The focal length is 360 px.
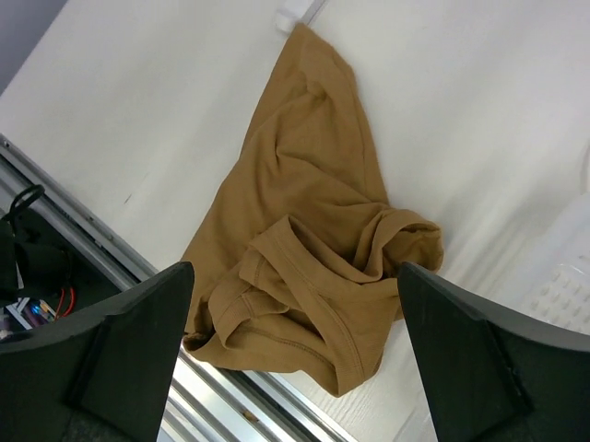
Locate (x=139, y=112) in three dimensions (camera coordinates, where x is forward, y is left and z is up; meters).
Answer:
(0.457, 0.203, 0.143)

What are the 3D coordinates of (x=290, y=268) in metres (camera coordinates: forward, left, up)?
(0.331, 0.007, -0.040)

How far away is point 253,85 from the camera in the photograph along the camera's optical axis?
1.396ft

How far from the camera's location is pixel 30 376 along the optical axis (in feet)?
0.20

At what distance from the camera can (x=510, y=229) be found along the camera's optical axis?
1.114 ft

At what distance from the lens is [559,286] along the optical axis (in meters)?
0.32

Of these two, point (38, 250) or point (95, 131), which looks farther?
point (95, 131)

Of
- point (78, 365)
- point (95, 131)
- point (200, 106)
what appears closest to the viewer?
point (78, 365)

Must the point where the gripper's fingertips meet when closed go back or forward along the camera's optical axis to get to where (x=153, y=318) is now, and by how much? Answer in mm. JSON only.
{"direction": "back", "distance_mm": 39}

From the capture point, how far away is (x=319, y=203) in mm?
366

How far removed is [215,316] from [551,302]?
1.004ft

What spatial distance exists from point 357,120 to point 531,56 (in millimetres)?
185

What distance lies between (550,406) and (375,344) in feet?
0.91

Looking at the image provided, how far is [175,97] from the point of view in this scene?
44.8 centimetres

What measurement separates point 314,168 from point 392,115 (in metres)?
0.10

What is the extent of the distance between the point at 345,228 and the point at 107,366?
0.29 meters

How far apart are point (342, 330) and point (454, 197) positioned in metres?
0.17

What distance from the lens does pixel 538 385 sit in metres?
0.06

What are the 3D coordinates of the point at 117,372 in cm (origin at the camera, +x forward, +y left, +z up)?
(8.8, 4.5, -3.7)

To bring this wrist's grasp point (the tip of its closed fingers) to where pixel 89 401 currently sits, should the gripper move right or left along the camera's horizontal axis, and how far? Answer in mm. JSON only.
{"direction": "left", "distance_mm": 43}

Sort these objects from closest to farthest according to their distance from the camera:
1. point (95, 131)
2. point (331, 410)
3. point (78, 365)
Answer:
point (78, 365)
point (331, 410)
point (95, 131)

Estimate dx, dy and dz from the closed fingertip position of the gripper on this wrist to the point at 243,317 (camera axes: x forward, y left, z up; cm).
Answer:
(18.0, 4.8, -6.5)

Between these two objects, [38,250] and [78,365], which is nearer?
[78,365]

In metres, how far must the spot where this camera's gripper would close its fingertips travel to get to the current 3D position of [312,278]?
0.18

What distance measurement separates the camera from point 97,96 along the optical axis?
1.567ft

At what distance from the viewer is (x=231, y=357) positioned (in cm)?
36.2
